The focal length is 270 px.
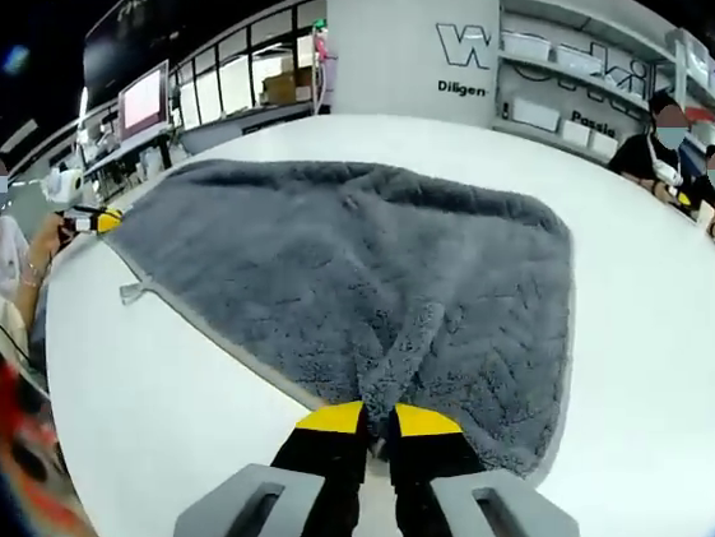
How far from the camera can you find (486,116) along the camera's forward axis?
6.476ft

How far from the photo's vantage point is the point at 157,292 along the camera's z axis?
19.4 centimetres

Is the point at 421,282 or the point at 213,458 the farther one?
the point at 421,282

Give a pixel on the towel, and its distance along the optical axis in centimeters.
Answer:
(368, 282), 17.7 centimeters

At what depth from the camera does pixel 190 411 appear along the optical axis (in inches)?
4.51

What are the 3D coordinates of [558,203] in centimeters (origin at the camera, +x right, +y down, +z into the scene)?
(28.7, -9.8, 30.1)

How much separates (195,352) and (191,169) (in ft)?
1.59

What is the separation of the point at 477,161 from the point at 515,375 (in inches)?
16.89

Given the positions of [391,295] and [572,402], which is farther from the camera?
[391,295]

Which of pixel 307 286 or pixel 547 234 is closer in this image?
pixel 307 286

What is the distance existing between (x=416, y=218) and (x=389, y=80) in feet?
8.59

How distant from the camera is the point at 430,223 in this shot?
0.23 metres

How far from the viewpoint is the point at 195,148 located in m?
2.27

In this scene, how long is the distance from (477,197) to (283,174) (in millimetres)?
232

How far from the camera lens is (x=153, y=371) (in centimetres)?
13.3

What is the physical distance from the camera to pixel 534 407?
101 millimetres

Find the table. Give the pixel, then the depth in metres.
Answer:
(179, 397), 0.120 metres

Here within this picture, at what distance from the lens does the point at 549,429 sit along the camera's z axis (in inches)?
3.57

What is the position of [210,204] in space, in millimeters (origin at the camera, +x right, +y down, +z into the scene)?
(-193, -85, 311)
